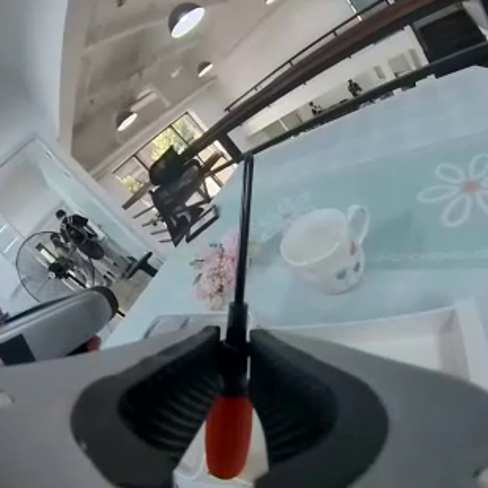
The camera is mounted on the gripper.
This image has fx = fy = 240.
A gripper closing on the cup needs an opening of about 11 cm.
